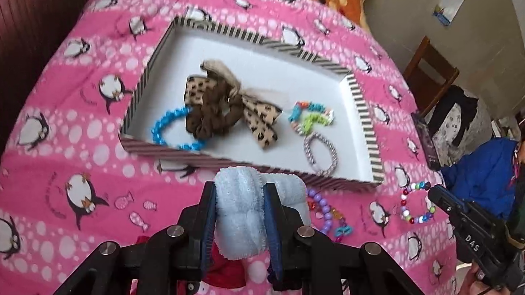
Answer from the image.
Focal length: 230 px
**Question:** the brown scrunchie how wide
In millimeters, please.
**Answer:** 43 millimetres, roughly.

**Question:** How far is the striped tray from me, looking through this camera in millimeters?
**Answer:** Close to 357 millimetres.

